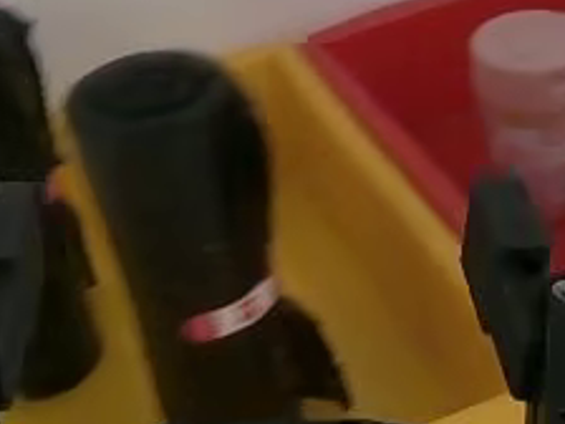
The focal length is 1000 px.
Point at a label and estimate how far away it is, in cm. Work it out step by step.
Location: (258, 301)
Edges: (187, 339), (278, 291)
Apparent size = √((278 - 187)² + (339 - 291)²) = 103 px
True size ≈ 3.1 cm
Depth = focal length × true size / apparent size = 1000 × 3.1 / 103 = 30.1 cm
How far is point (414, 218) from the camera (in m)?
0.359
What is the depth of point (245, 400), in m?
0.305
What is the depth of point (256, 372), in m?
0.302
